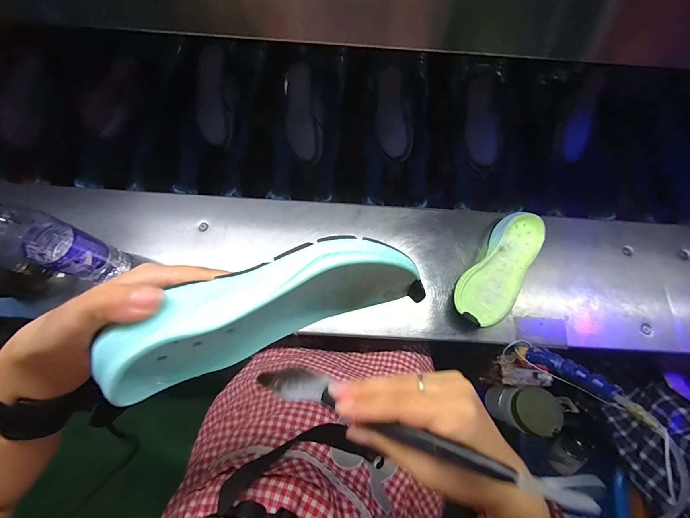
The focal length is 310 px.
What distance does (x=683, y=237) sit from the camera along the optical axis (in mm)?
598

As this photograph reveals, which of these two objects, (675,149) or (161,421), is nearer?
(675,149)

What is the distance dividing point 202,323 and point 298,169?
0.521 meters

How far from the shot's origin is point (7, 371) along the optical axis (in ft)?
0.664

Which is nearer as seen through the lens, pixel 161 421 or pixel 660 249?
pixel 660 249

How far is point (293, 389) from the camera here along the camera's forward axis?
0.228 m

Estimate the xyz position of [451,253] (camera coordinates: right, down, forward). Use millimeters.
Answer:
(193, -10, 569)

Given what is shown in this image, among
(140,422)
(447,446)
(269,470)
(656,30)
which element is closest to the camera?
(447,446)

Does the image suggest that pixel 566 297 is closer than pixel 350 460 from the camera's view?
No

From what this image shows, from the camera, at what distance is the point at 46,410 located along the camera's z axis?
0.231 metres

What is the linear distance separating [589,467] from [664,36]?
3.435ft

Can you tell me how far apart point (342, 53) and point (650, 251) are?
0.751 m

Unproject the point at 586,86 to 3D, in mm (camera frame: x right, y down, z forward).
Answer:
(518, -371, 677)

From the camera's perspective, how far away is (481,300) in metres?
0.514

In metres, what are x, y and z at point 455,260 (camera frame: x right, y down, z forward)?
(0.198, 0.003, 0.564)

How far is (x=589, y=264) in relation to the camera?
1.884 ft

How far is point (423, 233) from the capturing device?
0.579 metres

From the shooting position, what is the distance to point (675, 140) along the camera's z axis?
711mm

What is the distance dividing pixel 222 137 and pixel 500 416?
2.564 ft

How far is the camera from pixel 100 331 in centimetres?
17.5

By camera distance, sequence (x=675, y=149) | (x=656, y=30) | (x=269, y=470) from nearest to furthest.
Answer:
(x=269, y=470)
(x=656, y=30)
(x=675, y=149)

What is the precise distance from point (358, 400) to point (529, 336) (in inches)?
17.49

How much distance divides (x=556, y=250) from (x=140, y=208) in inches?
30.04
